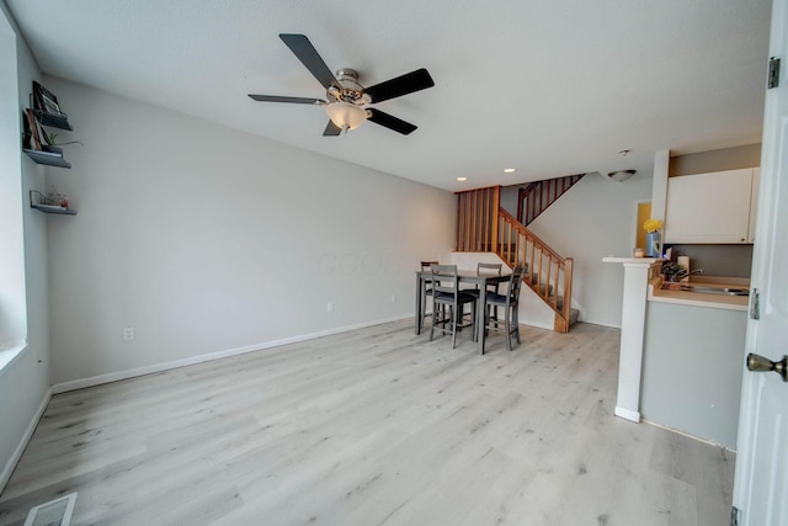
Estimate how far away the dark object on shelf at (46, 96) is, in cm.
193.5
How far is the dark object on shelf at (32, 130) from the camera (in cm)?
178.7
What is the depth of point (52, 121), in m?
2.010
